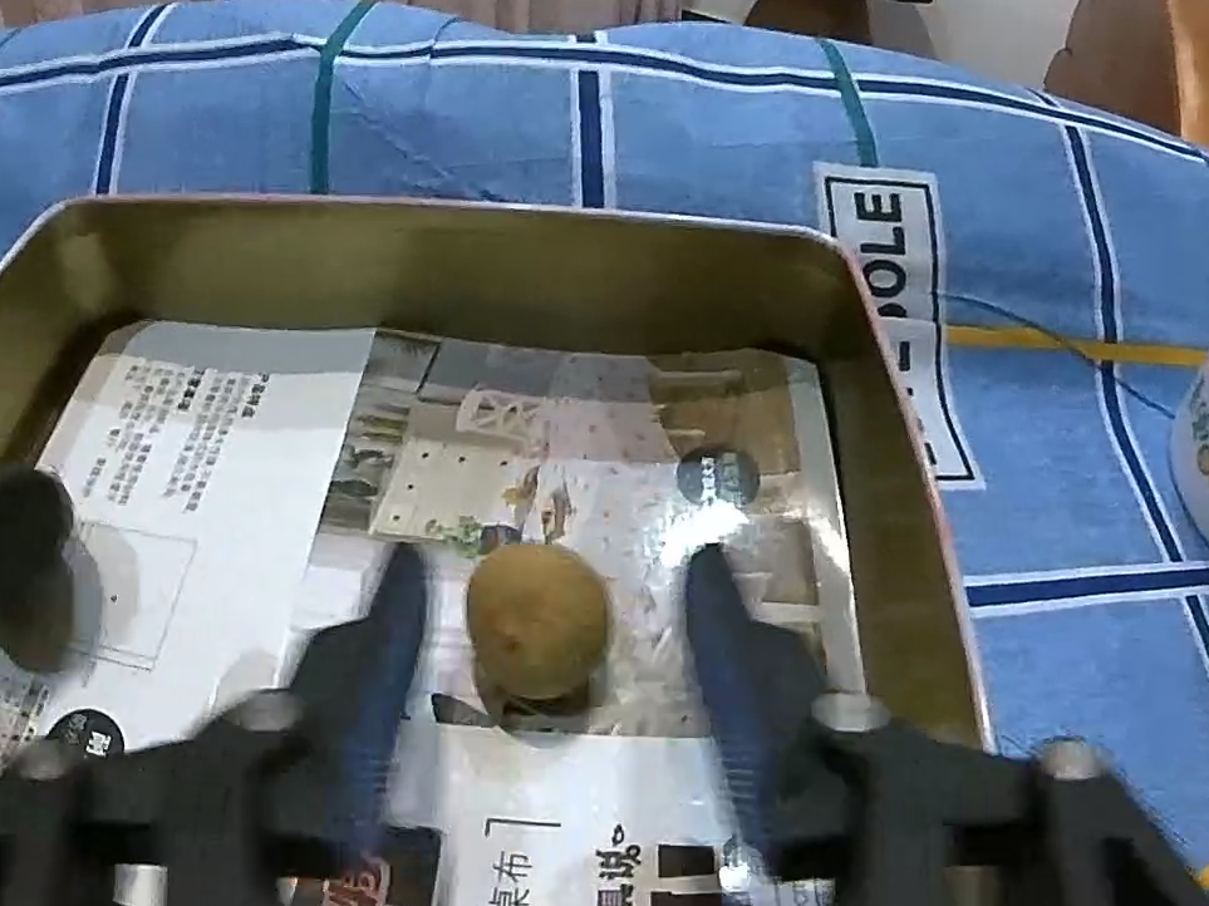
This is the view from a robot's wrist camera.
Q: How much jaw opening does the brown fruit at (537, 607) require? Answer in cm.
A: 2.4 cm
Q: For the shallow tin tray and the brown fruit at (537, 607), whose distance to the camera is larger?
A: the shallow tin tray
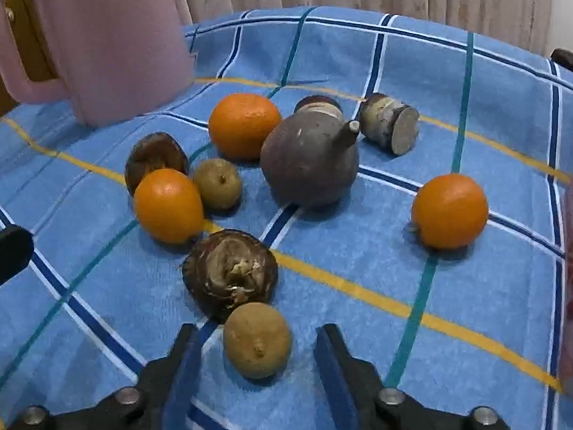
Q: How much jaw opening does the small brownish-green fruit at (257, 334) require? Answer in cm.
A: 2.4 cm
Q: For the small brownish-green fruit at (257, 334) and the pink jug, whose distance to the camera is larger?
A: the pink jug
